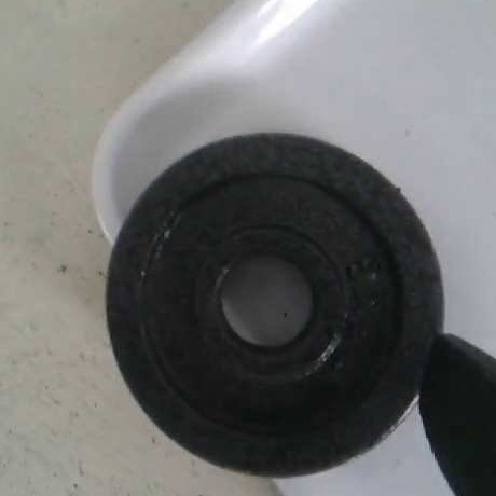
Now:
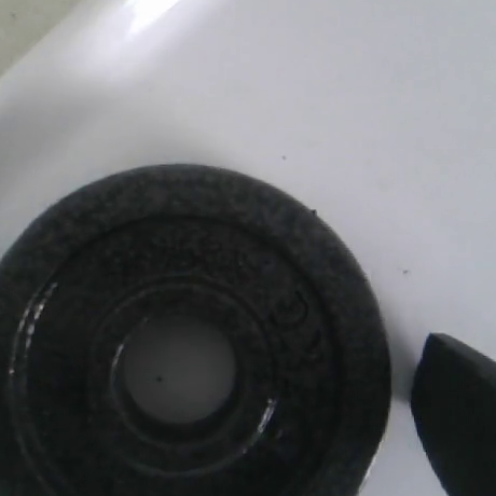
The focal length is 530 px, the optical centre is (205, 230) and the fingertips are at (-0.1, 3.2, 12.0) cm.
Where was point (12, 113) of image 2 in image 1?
[176, 90]
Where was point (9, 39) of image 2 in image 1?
[181, 25]
